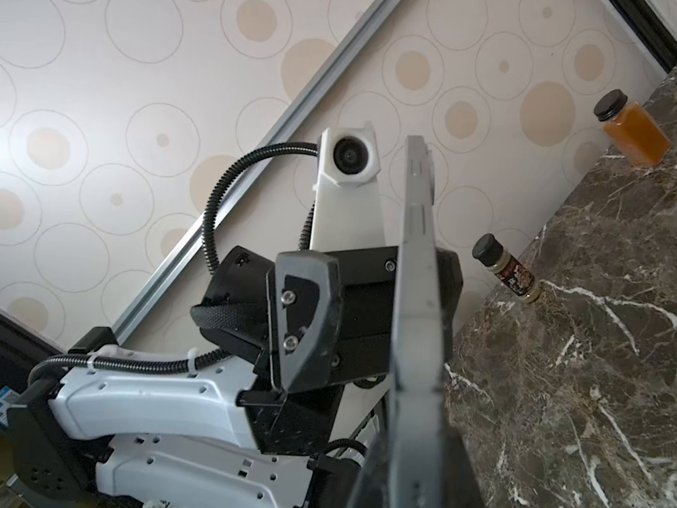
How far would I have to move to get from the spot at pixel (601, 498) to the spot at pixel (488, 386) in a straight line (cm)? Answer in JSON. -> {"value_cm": 22}
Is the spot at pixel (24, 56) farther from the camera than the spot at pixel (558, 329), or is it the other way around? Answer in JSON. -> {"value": "spot at pixel (24, 56)"}
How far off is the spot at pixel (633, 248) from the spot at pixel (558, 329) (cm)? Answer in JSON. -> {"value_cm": 13}
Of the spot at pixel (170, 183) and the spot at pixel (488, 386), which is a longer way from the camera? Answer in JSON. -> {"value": "spot at pixel (170, 183)"}
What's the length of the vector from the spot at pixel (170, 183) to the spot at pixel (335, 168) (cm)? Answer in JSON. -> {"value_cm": 52}
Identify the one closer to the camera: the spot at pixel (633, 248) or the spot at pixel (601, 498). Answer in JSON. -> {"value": "spot at pixel (601, 498)"}
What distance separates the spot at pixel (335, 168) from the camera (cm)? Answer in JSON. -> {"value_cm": 25}
